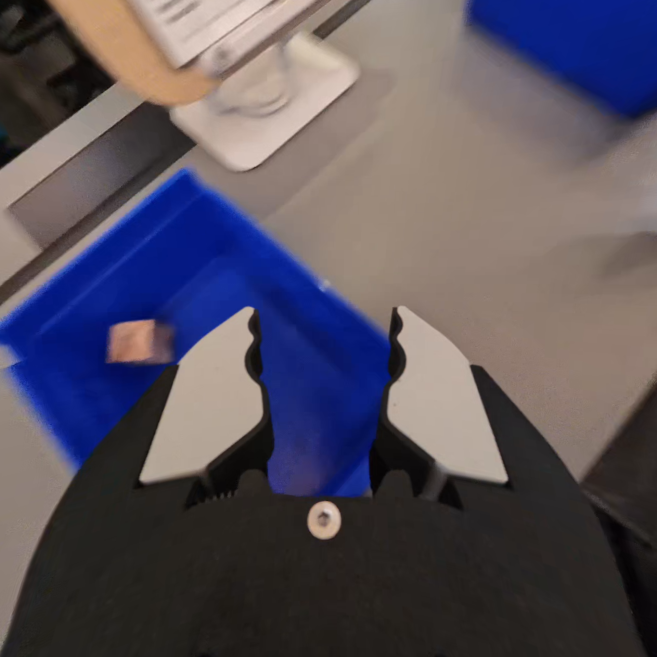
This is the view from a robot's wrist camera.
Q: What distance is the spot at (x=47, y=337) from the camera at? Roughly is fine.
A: 24 cm
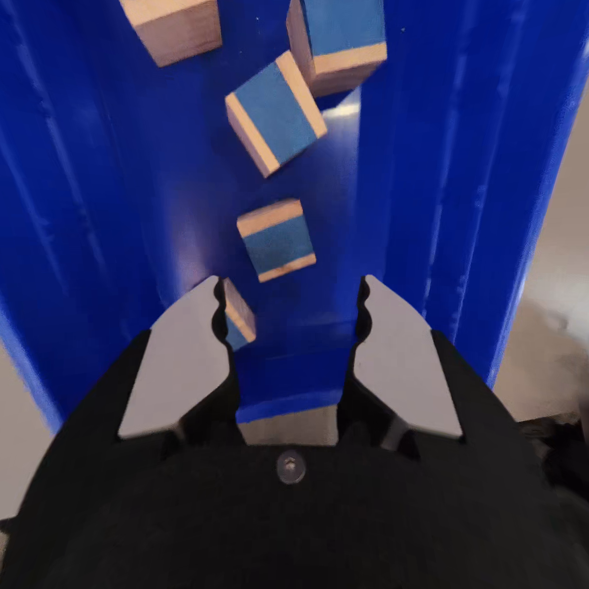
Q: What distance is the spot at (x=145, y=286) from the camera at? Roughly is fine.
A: 17 cm
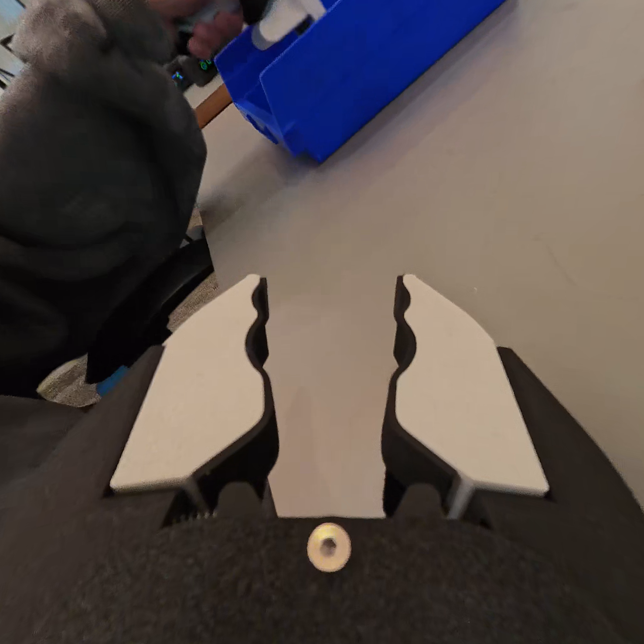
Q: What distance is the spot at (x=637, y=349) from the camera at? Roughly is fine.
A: 15 cm
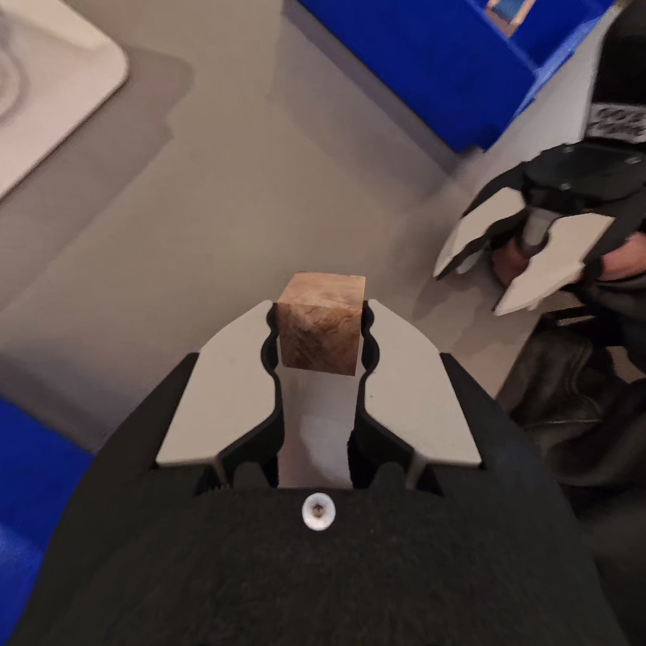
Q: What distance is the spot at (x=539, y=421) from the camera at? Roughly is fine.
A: 33 cm
